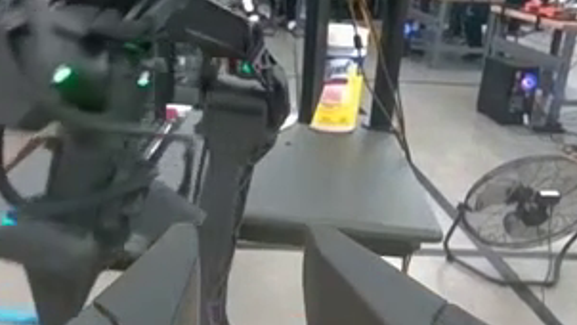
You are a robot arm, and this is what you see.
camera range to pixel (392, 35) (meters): 1.3
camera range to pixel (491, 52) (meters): 5.7
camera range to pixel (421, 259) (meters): 3.1
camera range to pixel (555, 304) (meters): 2.8
